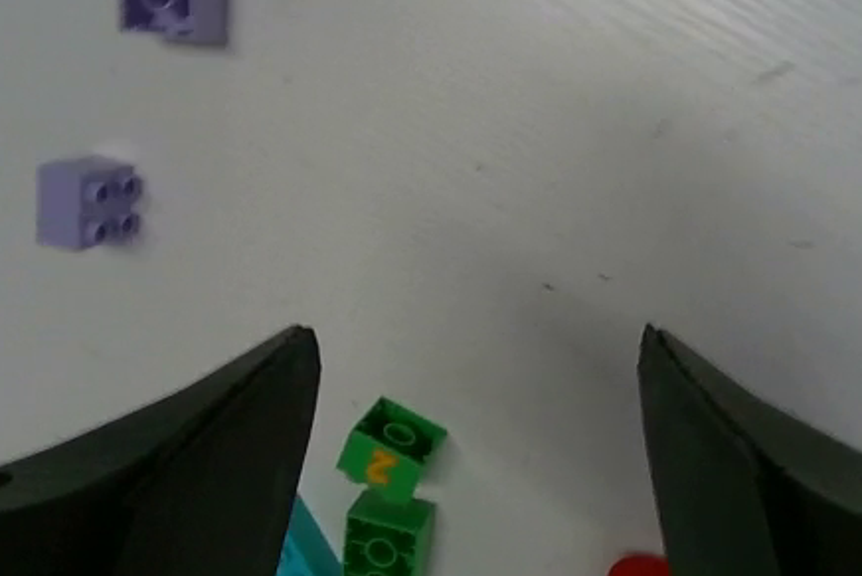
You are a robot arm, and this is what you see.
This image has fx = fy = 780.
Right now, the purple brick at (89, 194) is 21.7 cm from the gripper tips.
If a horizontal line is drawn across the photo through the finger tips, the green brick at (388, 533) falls below it.
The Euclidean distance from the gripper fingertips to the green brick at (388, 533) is 19.6 cm.
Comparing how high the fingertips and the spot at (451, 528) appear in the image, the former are higher.
